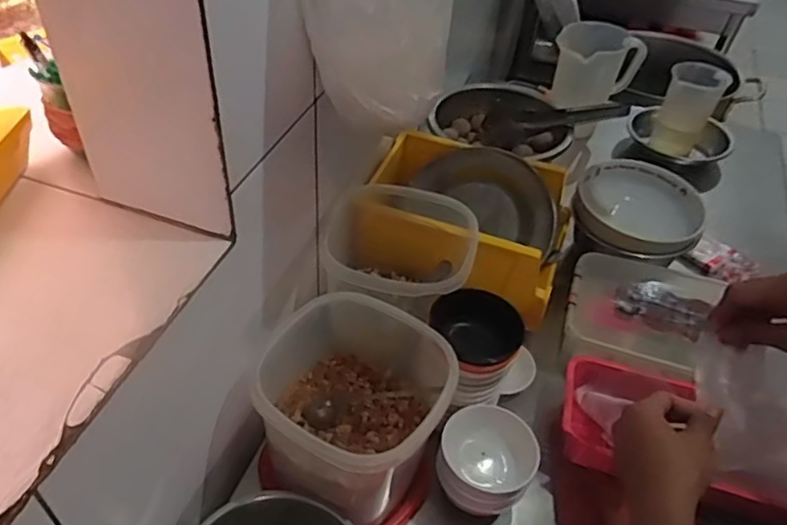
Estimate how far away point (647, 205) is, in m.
0.84
